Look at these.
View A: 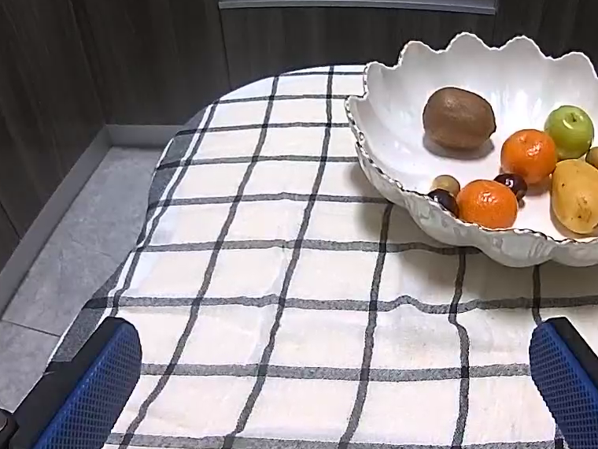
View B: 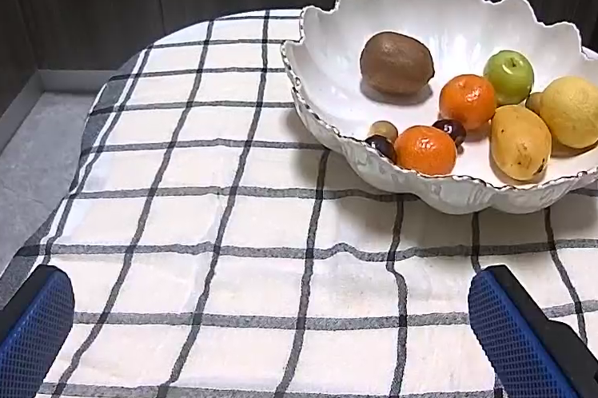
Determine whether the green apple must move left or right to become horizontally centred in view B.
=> left
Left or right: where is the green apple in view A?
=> right
